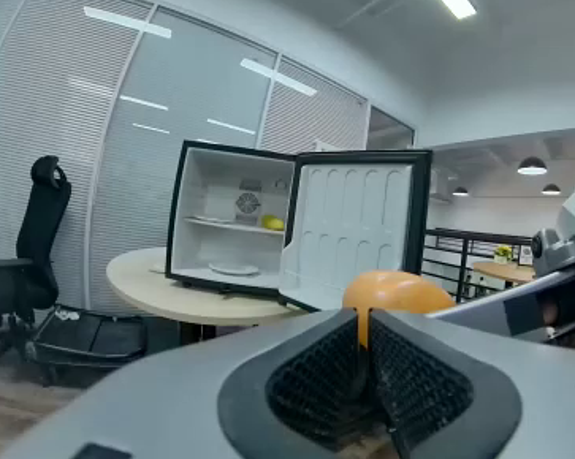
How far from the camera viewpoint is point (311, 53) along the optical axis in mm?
1962

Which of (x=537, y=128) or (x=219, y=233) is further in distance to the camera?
(x=537, y=128)

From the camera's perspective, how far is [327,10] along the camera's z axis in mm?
1923

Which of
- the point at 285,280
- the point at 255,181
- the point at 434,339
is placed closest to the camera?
the point at 434,339

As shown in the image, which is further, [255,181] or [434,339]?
[255,181]

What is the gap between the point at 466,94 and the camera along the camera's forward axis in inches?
81.21

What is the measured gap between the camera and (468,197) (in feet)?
10.219

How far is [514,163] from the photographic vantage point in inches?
94.79

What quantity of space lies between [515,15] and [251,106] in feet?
10.106

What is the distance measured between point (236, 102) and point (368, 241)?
1.728 meters

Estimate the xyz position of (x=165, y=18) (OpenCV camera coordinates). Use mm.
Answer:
(-1076, -1538, 1439)

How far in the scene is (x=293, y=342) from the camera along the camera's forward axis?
0.085 m

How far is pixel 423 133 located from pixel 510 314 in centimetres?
337.3

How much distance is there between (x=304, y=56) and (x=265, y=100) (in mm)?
653

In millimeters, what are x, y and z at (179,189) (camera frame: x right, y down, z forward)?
(-358, -123, 797)

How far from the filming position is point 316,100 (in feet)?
6.792

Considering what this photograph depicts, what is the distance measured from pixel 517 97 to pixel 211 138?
10.069 ft

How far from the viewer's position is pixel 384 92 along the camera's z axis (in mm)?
2380

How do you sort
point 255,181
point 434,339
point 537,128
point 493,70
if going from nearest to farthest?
point 434,339
point 255,181
point 537,128
point 493,70

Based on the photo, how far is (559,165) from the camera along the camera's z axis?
5.876 ft

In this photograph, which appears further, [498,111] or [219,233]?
[498,111]

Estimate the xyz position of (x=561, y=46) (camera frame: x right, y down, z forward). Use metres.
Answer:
(2.657, -1.824, 0.910)

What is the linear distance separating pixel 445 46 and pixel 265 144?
2.817m
